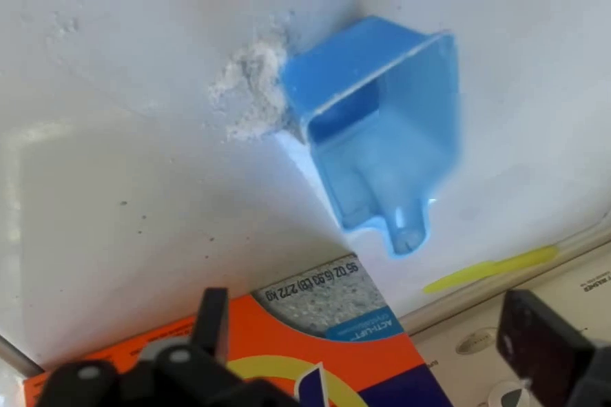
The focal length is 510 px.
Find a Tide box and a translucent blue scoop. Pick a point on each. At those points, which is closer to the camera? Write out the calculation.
Tide box: pixel (317, 338), depth ≈ 30.5 cm
Translucent blue scoop: pixel (363, 69), depth ≈ 18.3 cm
Depths: 18.3 < 30.5
Answer: translucent blue scoop
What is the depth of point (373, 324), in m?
0.308
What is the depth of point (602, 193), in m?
0.457
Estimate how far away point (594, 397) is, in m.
0.093
